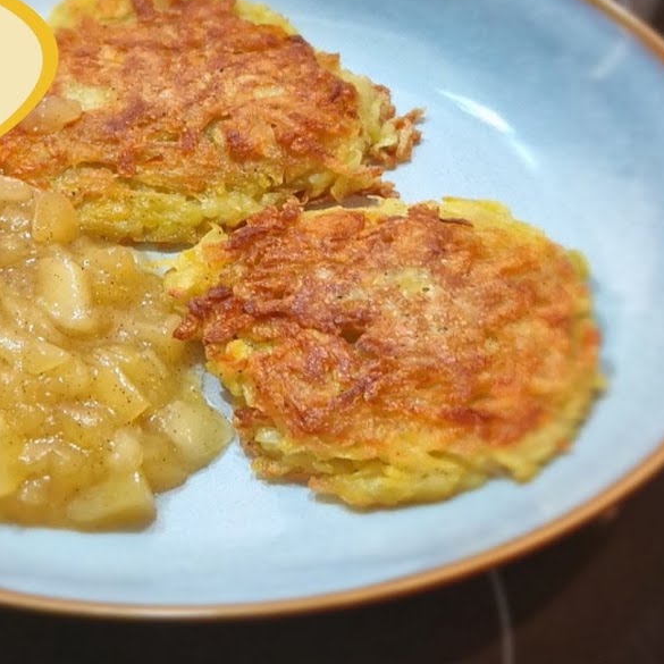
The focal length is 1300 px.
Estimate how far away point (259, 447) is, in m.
0.295
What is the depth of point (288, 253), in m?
0.311
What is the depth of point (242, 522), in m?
0.287
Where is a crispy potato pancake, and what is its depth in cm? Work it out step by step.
Position in the image: (394, 344)
Edges: (184, 318), (597, 370)
Span in pixels = sqrt((597 - 184)^2 + (370 - 318)^2) = 416 px
Real span: about 9.4 cm
Depth = focal length * real span / span in pixels = 1300 * 9.4 / 416 = 29.4 cm
